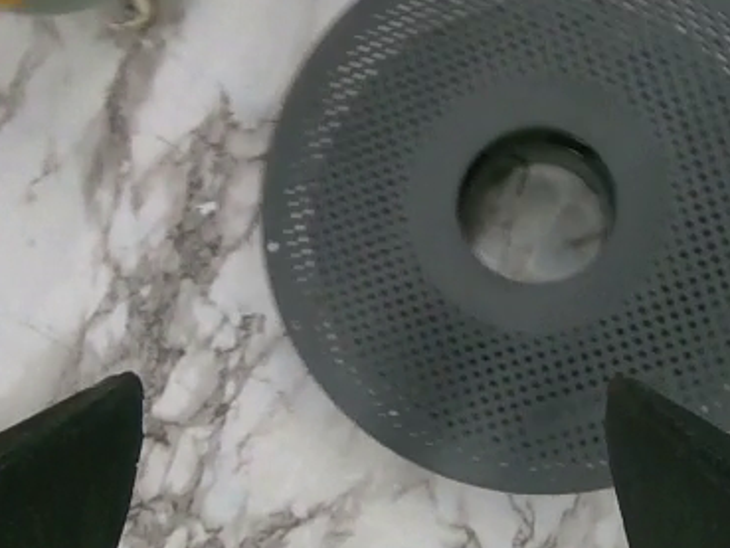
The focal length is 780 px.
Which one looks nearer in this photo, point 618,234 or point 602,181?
point 618,234

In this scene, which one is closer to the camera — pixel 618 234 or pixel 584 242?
pixel 618 234

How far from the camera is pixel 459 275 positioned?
10.64 inches

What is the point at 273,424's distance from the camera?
35.1 centimetres

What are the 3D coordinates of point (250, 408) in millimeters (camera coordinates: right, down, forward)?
(-52, 61, 355)

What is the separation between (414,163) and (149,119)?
0.524ft

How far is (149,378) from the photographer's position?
1.204ft

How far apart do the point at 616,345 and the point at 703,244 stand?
0.145 feet

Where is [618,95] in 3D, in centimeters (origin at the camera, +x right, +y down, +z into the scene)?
(8.6, -6.1, 26.1)

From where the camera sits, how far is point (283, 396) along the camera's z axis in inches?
13.83

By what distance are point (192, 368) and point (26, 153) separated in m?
0.138

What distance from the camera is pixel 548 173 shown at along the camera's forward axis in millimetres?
330

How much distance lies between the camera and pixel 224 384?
358 millimetres

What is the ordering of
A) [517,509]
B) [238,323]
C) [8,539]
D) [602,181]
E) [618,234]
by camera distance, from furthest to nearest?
[238,323] > [517,509] > [602,181] > [618,234] > [8,539]

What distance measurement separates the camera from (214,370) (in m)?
0.360

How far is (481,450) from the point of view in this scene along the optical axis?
0.862 feet

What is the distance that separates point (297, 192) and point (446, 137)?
2.25 inches

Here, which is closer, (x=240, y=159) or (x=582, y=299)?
(x=582, y=299)

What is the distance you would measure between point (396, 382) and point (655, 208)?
0.107 m

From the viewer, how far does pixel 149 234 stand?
1.221 feet

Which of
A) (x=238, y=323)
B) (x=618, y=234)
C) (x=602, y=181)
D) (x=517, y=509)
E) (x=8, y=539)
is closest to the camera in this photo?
(x=8, y=539)

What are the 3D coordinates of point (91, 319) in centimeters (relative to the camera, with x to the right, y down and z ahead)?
(-13.0, 2.2, 37.6)

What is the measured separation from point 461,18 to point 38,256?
9.31 inches
